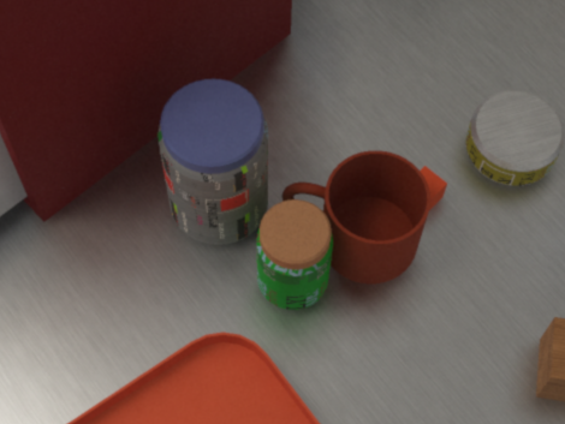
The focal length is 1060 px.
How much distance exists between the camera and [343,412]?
0.859 meters

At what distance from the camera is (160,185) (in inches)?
37.51

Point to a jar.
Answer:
(293,254)

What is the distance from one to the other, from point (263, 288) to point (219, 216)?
0.235ft

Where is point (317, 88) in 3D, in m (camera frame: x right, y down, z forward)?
(0.034, -0.117, 1.003)

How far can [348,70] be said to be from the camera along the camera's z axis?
1.013 meters

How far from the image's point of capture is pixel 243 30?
95.8cm

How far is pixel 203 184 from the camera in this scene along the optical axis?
0.823m

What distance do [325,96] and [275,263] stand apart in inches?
9.19

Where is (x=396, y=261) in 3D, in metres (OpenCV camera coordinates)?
(0.095, 0.041, 0.878)

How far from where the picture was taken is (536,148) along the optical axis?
0.936 metres

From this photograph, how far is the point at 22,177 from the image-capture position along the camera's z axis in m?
0.871

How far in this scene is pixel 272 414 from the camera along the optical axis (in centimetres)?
85.4
